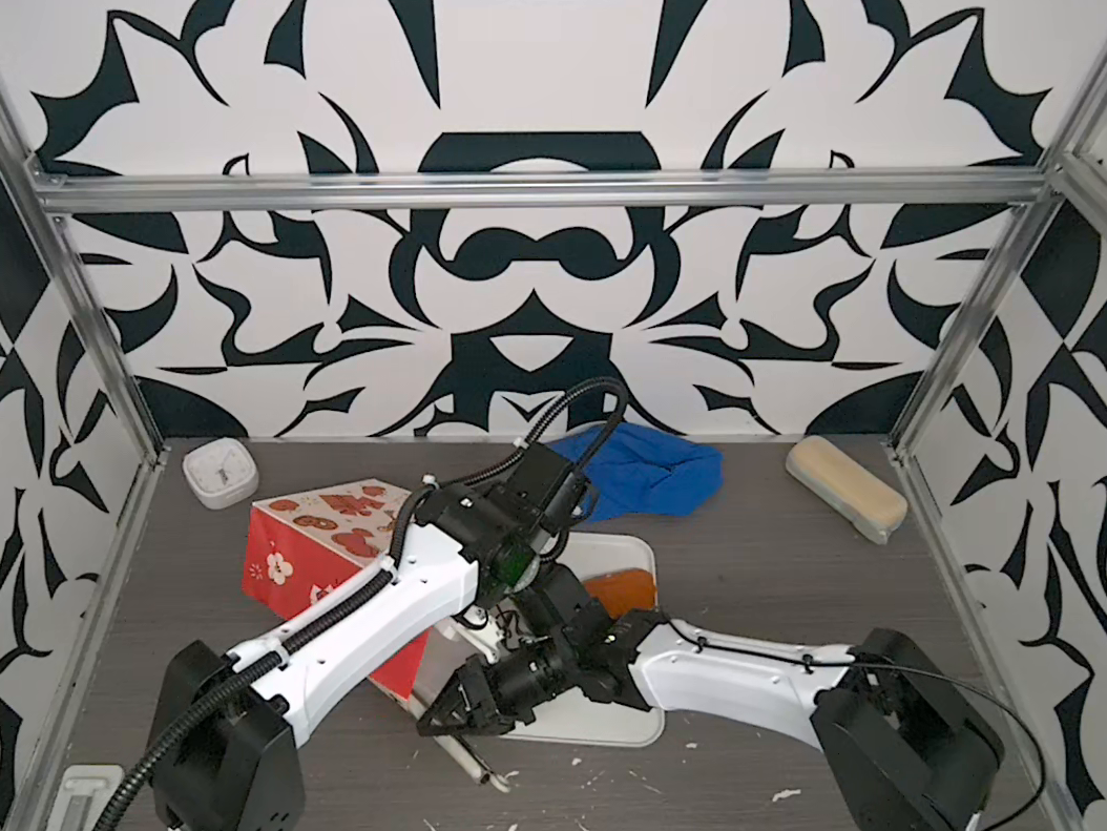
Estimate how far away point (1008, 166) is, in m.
0.945
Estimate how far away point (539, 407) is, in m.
1.225
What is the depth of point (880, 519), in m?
1.111
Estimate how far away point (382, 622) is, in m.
0.529
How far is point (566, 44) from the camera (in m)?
0.844
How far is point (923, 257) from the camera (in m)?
1.039
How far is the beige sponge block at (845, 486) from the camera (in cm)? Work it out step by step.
True size: about 18.8 cm
Edges: (789, 445), (901, 527)
Size in the image = sqrt((901 - 789)^2 + (527 - 445)^2) = 139 px
Focal length: about 800 px
Depth = focal length * true size / size in the image = 800 * 18.8 / 139 = 108.2 cm
